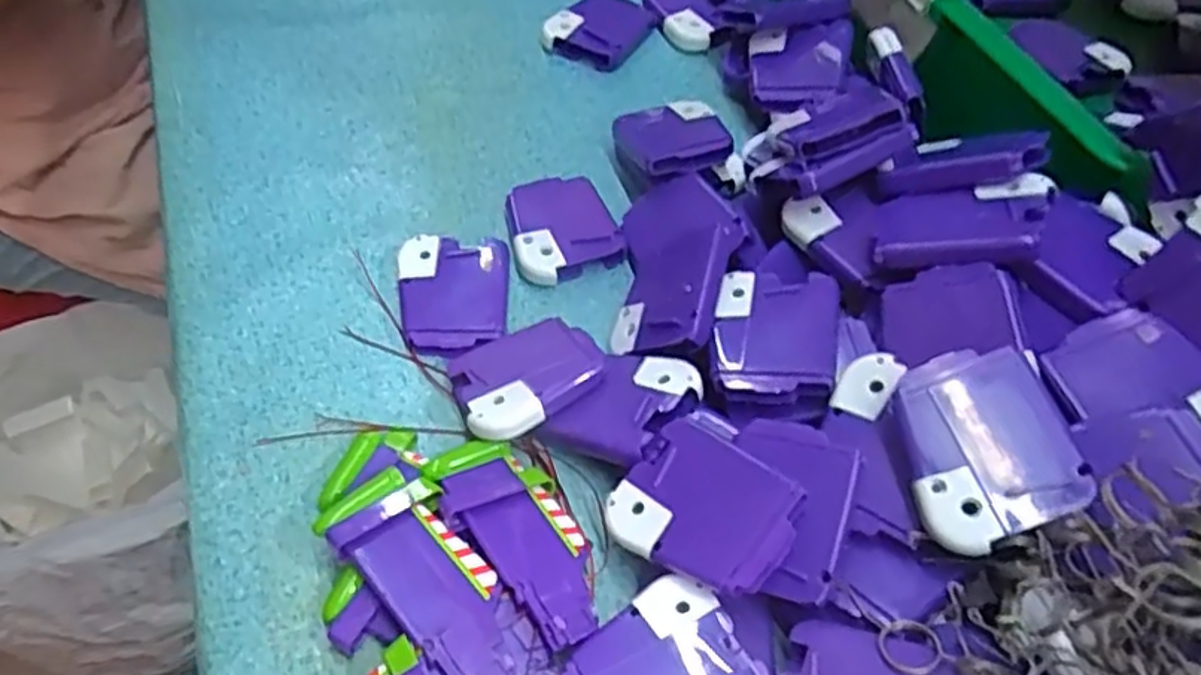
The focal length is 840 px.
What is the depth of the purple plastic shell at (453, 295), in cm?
38.3
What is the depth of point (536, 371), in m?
0.343
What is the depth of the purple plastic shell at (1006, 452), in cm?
28.1
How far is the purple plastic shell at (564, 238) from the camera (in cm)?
41.1
